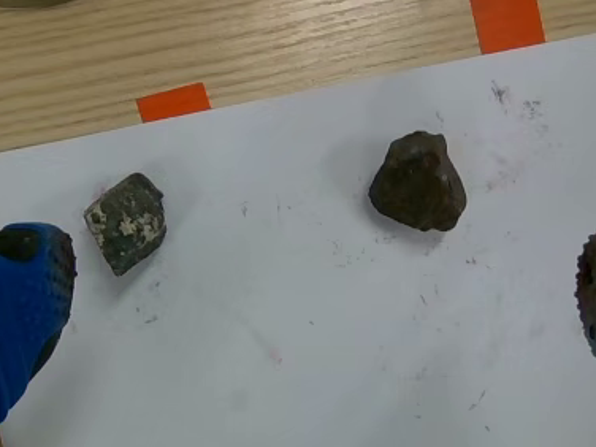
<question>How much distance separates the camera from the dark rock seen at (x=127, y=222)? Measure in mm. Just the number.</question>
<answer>157</answer>
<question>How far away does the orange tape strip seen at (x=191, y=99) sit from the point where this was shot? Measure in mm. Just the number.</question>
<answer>181</answer>
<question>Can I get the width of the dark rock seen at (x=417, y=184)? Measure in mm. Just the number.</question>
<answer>26</answer>
